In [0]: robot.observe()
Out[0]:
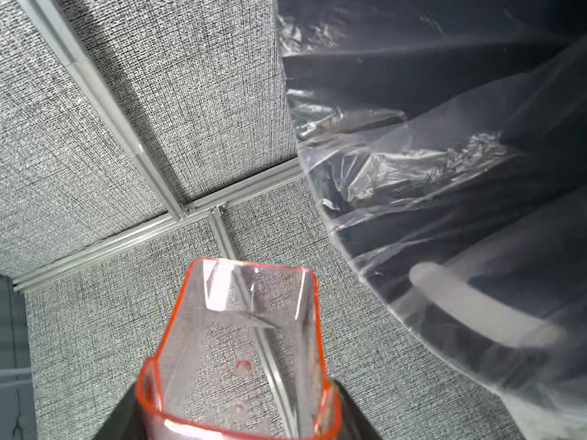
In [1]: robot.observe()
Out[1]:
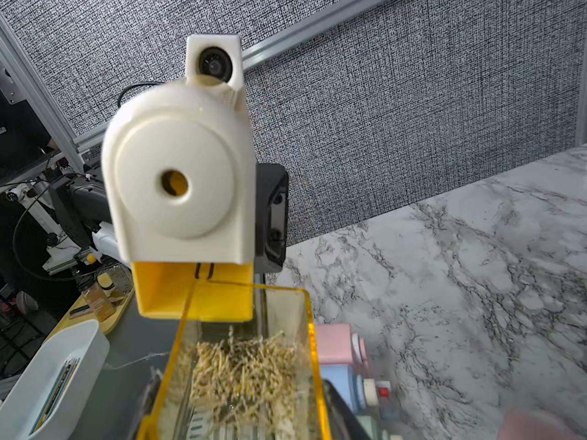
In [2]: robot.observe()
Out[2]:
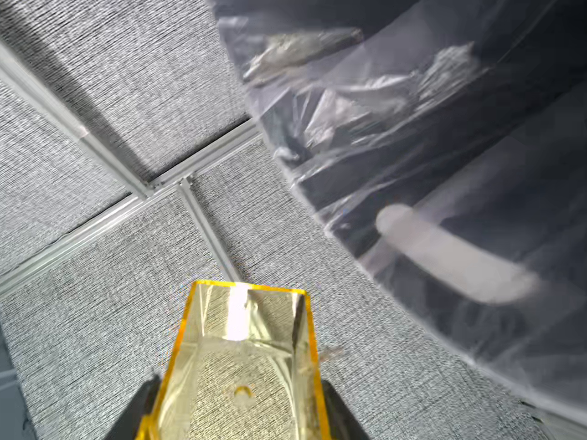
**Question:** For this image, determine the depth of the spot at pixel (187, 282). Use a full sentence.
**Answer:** In this image, the depth of the spot at pixel (187, 282) is roughly 0.72 m.

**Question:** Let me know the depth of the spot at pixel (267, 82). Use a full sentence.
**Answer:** The spot at pixel (267, 82) lies at roughly 0.19 m from the camera.

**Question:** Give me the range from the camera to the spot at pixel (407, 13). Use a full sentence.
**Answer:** The spot at pixel (407, 13) sits 0.19 m from the camera.

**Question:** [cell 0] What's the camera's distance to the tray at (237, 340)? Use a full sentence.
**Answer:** From the lens, the tray at (237, 340) is about 0.12 m away.

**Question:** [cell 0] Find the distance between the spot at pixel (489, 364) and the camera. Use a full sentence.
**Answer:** The distance between the camera and the spot at pixel (489, 364) comes out to 0.16 m.

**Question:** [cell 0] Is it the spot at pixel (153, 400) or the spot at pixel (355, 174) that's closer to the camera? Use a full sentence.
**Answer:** Comparing the spot at pixel (153, 400) with the spot at pixel (355, 174), the nearer to the camera is the spot at pixel (153, 400).

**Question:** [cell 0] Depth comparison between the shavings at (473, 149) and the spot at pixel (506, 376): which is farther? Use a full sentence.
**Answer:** Of the shavings at (473, 149) and the spot at pixel (506, 376), the camera is farther from the shavings at (473, 149).

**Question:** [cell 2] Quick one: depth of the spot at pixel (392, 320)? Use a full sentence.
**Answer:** Relative to the camera, the spot at pixel (392, 320) sits at a depth of 0.75 m.

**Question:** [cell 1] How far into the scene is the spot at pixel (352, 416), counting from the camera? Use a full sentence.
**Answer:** Measured from the camera, the spot at pixel (352, 416) is 0.09 m away.

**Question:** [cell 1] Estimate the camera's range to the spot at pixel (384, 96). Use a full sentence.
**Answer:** The spot at pixel (384, 96) sits 0.69 m from the camera.

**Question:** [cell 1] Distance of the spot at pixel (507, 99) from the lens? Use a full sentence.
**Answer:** The depth of the spot at pixel (507, 99) is 0.73 m.

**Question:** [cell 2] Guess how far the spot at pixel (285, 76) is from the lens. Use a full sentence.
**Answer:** Seen from the camera, the spot at pixel (285, 76) lies at a depth of 0.19 m.

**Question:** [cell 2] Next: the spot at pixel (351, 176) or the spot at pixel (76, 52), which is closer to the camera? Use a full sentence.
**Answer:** Of the spot at pixel (351, 176) and the spot at pixel (76, 52), nearest the camera position is the spot at pixel (351, 176).

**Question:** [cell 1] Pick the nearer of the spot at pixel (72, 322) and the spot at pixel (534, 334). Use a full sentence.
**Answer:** Checking the spot at pixel (72, 322) against the spot at pixel (534, 334), the one with less depth is the spot at pixel (534, 334).

